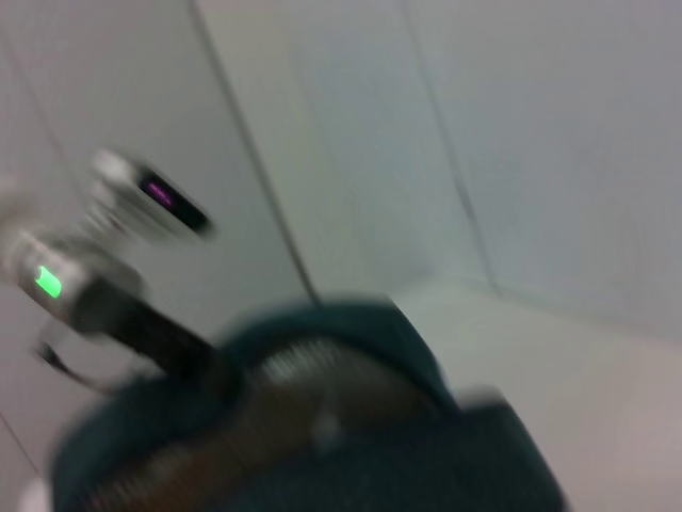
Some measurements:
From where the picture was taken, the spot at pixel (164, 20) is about 54.4 inches away.
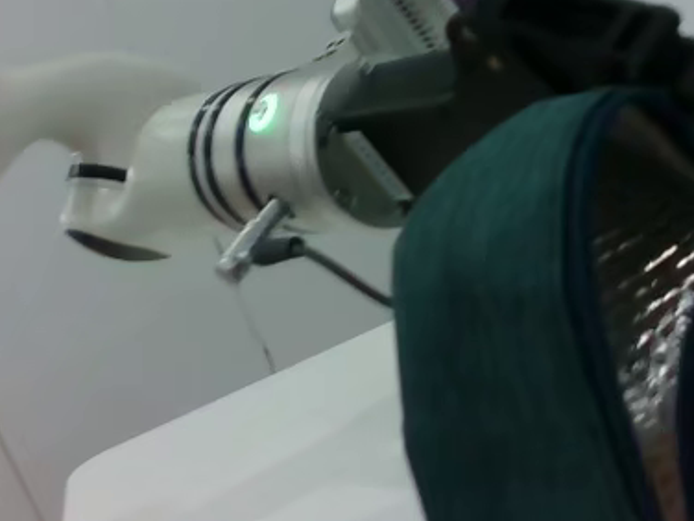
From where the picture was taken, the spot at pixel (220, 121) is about 12.7 inches away.
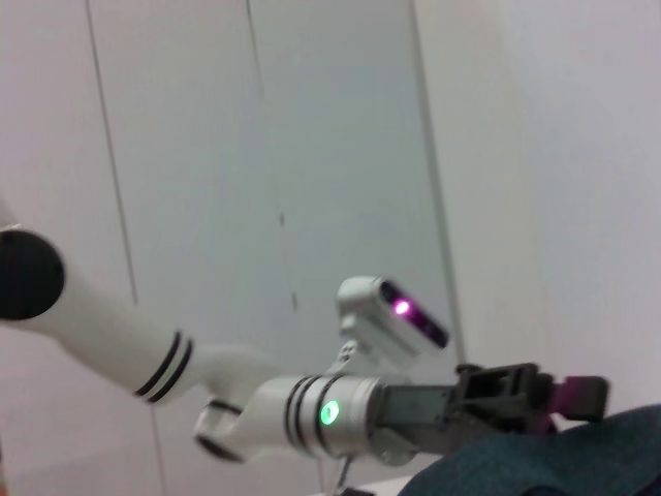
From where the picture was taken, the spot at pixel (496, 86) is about 43.5 inches away.
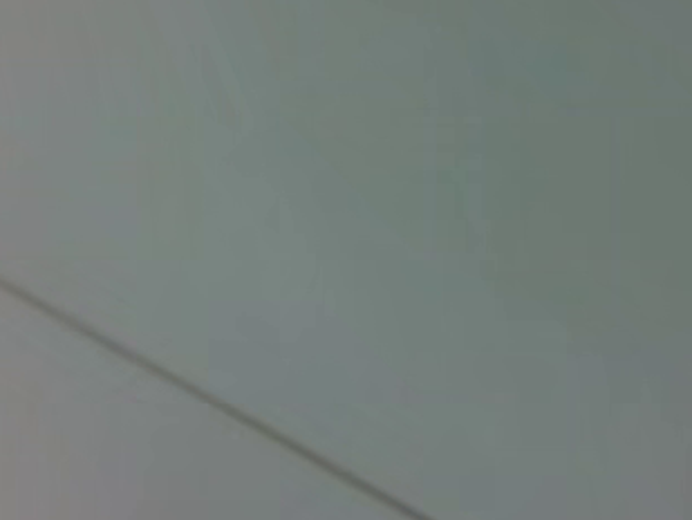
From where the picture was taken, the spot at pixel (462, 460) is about 21.5 inches away.
